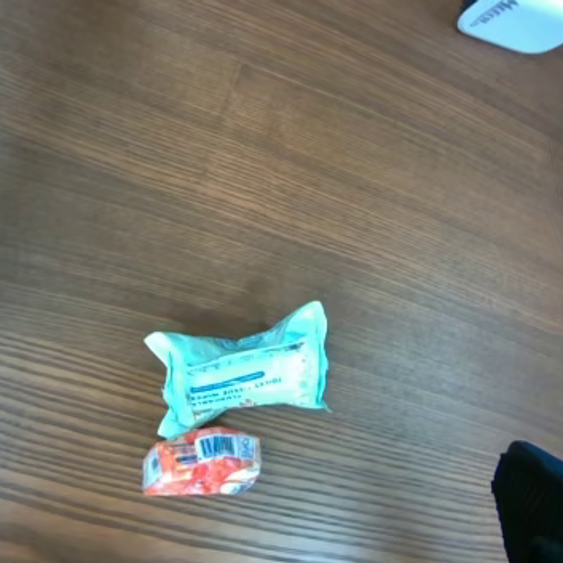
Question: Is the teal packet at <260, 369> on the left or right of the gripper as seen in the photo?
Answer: Right

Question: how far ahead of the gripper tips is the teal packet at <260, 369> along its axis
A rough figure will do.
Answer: 207 mm

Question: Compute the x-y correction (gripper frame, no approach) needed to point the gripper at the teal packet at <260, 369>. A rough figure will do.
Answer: 11 mm to the right / 122 mm down

